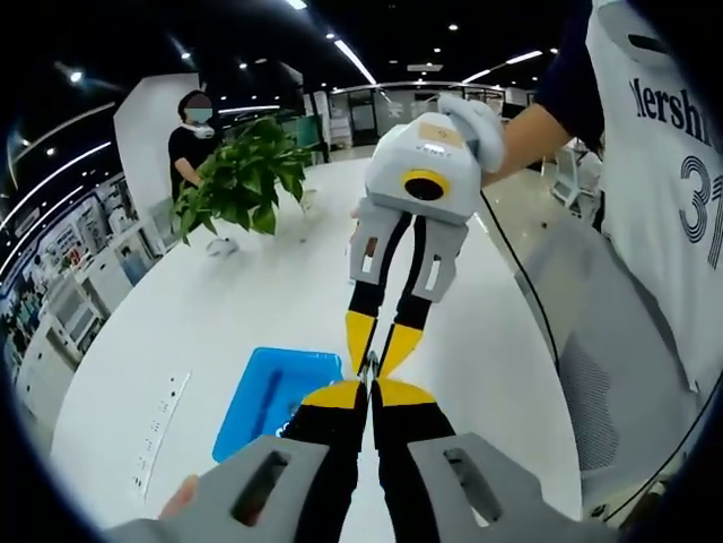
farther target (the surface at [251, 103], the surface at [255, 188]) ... surface at [251, 103]
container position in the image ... [266, 396]
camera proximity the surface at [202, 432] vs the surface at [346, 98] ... surface at [202, 432]
